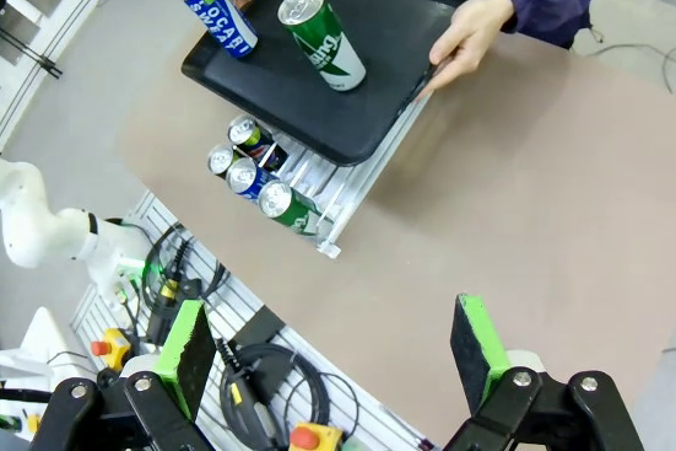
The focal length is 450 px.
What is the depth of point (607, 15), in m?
1.56
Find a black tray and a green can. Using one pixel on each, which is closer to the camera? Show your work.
Black tray: pixel (394, 9), depth ≈ 57.2 cm
Green can: pixel (307, 14), depth ≈ 44.0 cm
Depths: 44.0 < 57.2
Closer: green can
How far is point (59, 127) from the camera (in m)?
3.12
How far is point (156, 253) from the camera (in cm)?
100.8
